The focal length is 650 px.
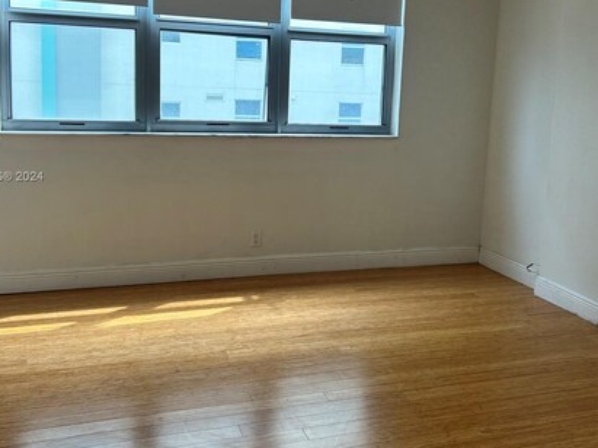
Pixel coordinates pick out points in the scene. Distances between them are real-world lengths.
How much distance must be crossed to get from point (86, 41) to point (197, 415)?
101 inches

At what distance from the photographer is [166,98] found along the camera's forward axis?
14.4 feet

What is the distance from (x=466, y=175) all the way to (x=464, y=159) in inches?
5.1

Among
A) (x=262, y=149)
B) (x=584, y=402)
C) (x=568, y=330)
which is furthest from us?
(x=262, y=149)

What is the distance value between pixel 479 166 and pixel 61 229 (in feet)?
10.3

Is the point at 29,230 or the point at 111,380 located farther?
the point at 29,230

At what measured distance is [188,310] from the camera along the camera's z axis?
4.04 m

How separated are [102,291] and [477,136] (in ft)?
9.95

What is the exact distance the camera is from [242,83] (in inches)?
178

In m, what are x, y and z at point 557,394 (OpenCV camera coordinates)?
(1.22, 0.80, 3.07)

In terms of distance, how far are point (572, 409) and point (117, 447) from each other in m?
1.95

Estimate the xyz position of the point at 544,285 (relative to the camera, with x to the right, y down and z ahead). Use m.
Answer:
(1.69, 0.42, 4.44)

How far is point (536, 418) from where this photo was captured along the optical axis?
285cm

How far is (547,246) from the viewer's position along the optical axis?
4384mm

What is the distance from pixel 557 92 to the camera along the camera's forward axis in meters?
4.23

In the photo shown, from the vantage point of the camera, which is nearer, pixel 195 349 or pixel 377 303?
pixel 195 349

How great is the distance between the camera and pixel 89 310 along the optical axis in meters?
4.01

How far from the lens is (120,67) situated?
4241 mm

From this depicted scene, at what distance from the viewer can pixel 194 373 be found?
319cm

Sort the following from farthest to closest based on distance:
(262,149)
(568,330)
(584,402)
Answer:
(262,149), (568,330), (584,402)

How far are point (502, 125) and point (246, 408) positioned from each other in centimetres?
315

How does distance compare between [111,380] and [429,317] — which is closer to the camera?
[111,380]

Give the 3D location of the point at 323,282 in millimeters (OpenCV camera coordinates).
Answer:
(179, 416, 4679)
